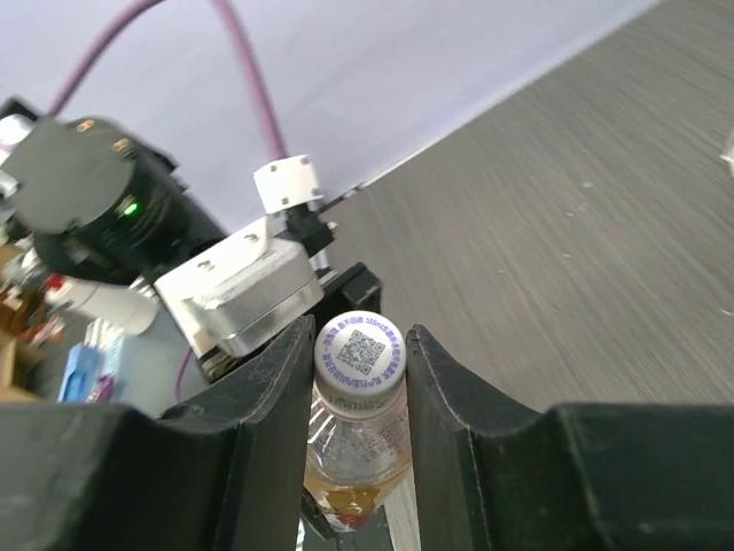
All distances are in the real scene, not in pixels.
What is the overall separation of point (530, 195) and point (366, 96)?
302 millimetres

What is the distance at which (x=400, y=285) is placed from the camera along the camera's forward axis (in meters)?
0.587

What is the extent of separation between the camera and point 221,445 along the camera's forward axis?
5.6 cm

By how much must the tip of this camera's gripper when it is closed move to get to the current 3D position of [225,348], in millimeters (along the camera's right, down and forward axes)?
(-48, 8, 10)

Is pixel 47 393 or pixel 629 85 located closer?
pixel 629 85

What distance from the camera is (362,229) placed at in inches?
26.68

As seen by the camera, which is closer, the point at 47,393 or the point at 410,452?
the point at 410,452

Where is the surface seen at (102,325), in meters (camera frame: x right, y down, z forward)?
(-0.547, 0.104, 0.917)

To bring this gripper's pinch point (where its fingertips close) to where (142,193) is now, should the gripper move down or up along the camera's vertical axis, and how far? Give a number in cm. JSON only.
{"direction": "up", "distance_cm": 5.3}

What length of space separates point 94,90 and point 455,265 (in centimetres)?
53.6

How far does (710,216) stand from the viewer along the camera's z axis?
43.4cm

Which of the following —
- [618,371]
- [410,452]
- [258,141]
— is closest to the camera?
[410,452]

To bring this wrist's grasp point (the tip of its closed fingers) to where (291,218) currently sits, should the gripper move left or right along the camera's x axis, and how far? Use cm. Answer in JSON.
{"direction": "left", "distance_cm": 2.7}

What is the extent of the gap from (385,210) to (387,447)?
0.538m

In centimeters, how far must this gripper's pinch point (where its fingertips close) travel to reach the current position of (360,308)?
7.5

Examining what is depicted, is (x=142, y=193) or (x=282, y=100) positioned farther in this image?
(x=282, y=100)

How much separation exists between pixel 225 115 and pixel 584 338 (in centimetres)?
56.7

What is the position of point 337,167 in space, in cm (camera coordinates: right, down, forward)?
(-5.3, -18.5, 77.0)

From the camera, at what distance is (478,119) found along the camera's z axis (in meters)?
0.664

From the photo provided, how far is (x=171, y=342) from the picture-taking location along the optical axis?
0.769m

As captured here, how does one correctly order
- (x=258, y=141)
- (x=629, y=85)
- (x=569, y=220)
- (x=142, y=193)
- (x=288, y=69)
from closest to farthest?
(x=142, y=193) → (x=569, y=220) → (x=629, y=85) → (x=288, y=69) → (x=258, y=141)

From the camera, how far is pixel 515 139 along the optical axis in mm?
610

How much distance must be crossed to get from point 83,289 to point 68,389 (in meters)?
0.212

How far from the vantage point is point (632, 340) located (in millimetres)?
415

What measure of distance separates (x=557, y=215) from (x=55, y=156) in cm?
48.5

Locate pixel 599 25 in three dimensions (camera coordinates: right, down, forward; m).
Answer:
(0.346, -0.373, 0.666)

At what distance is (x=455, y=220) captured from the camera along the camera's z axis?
59.3 centimetres
